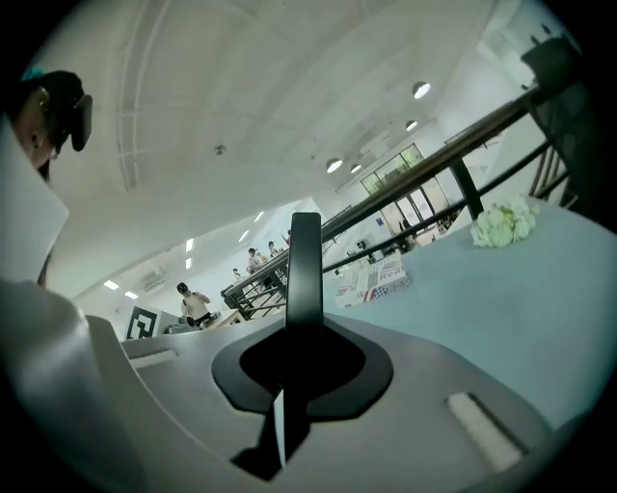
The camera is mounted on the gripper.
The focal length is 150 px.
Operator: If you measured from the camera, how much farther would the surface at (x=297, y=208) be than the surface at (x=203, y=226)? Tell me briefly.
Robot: Roughly 3.11 m farther from the camera.
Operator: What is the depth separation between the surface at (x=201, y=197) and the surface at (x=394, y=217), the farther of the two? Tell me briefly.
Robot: Approximately 3.63 m.
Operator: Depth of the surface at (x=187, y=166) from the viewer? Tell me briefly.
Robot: 2.07 m, roughly.
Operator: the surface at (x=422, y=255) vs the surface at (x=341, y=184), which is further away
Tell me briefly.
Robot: The surface at (x=341, y=184) is the farther one.
